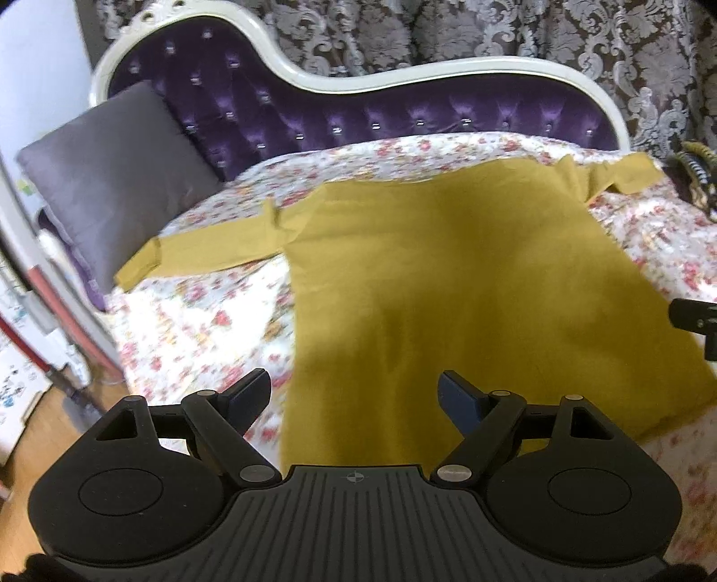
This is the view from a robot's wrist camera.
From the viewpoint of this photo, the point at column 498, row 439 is 7.2 centimetres away.
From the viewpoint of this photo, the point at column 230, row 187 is 69.2 centimetres away.
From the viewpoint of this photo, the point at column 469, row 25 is 46.7 centimetres away.
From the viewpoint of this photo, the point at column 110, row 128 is 44.8 centimetres away.
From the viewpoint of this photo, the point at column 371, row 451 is 19.8 centimetres away.
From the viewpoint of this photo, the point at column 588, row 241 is 30.5 centimetres away.
